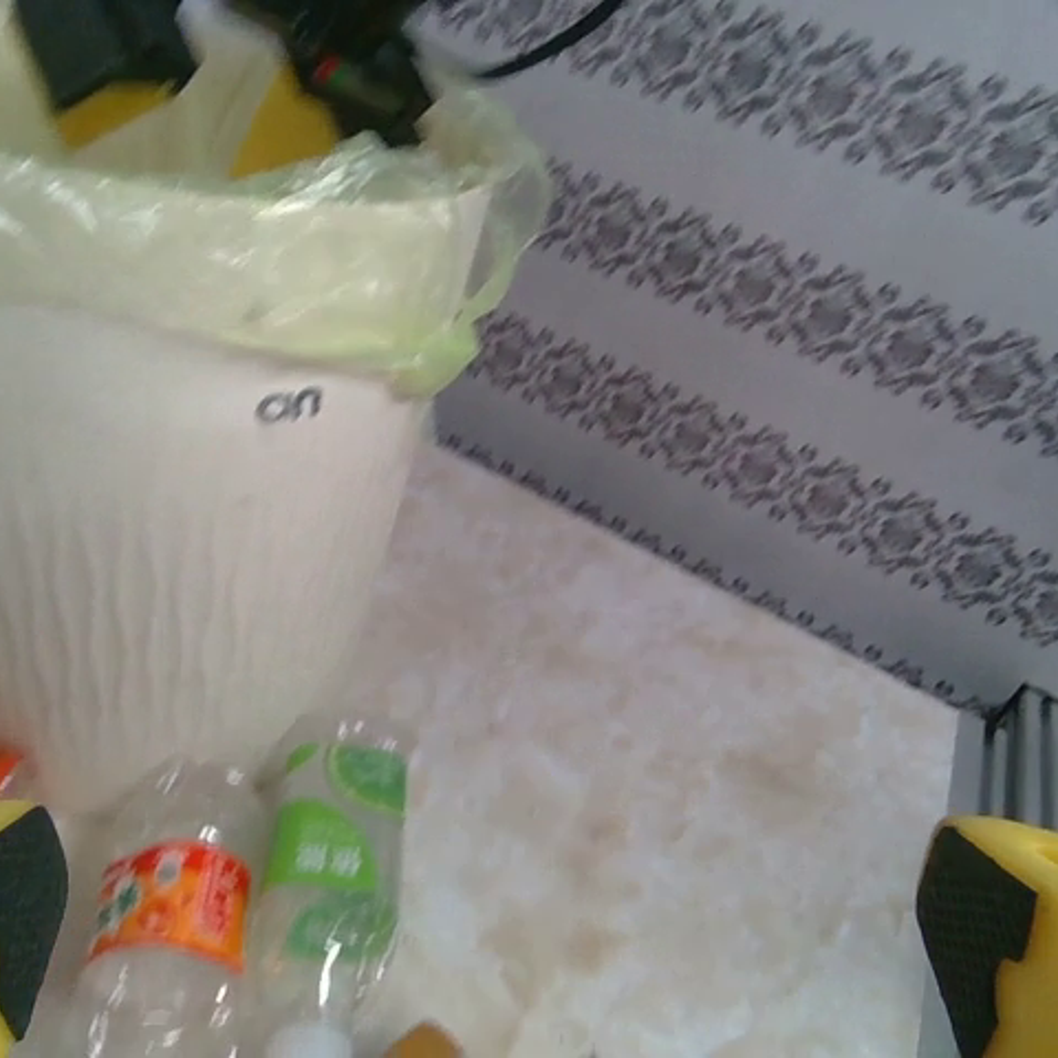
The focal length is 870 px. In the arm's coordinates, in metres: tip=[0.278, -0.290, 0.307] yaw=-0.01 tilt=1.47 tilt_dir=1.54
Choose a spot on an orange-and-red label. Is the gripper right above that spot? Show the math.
Orange-and-red label: pixel (170, 904)
Going straight down, the gripper lands: below the image
Offset right in the image: about -0.068 m
Offset up in the image: about 0.136 m
Image right, in the arm's axes = (cos(yaw), sin(yaw)) = (cos(-0.01), sin(-0.01)) = (1.000, -0.010)
Image up, in the arm's axes = (-sin(yaw), cos(yaw)) = (0.010, 1.000)
Move = offset right * image right + offset up * image up = -0.068 * (1.000, -0.010) + 0.136 * (0.010, 1.000) = (-0.067, 0.137) m
New position = tip + move = (0.278, -0.290) + (-0.067, 0.137) = (0.211, -0.153) m
Distance to move = sqrt((-0.067)^2 + 0.137^2) = 0.153 m
Lined up (within 0.02 m)? 0.153 >= 0.02, so no
